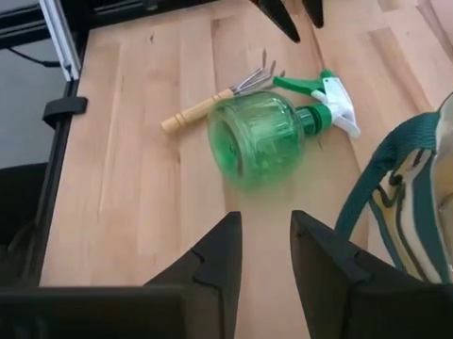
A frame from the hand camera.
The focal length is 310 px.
Q: To blur out the part of the gardening bag near (446, 189) for privacy, which half of the image can stay sharp, left or right?
Options: right | left
A: left
Q: From the camera's view, which side of the gripper is the wooden handle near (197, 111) on, left or right?
Options: right | left
A: left
Q: If you faced the camera, which of your ears, right or left, would be farther from the gardening bag near (446, 189)?
Options: right | left
A: right
